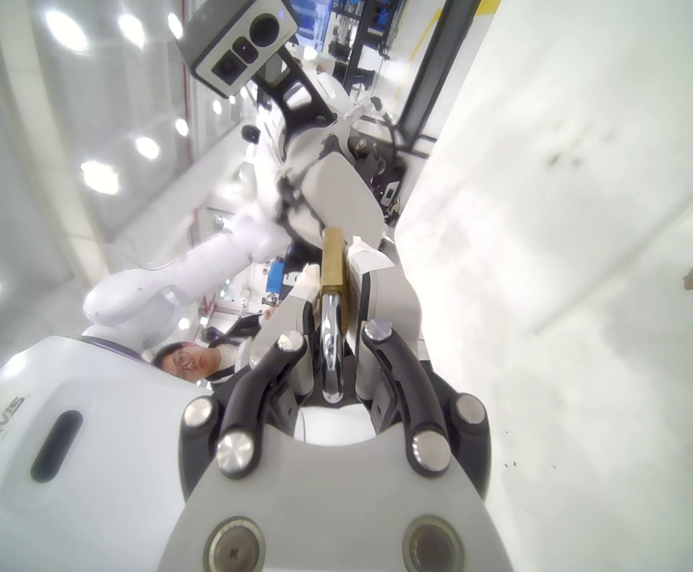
So how much further back is the surface at (139, 136) than the surface at (475, 77), then, in m? No need to be exact.
=> 3.5 m
Give the 3D distance separating the surface at (475, 77) and the surface at (139, 136). (in m) No need to be exact.
=> 5.2 m
Tell me: the surface at (72, 101) or the surface at (419, 247), which is nearer the camera?
=> the surface at (419, 247)
how about the surface at (281, 383), is it farther than 0.14 m from the camera
=> no
In this picture, how far from the camera is the surface at (121, 237), in m? No need to be exact.
=> 4.1 m
For this image, determine the depth of the surface at (151, 154). (in m) No need to be exact.
=> 4.2 m
What's the distance between the surface at (72, 101) and the surface at (281, 383), in m? No need to be exact.
=> 4.9 m
